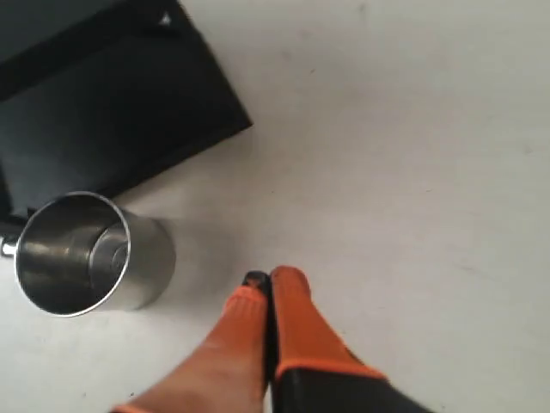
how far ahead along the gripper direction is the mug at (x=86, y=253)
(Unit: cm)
22.0 centimetres

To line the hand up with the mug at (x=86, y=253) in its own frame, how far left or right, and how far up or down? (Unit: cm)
Left: 15.6 centimetres / down: 10.6 centimetres

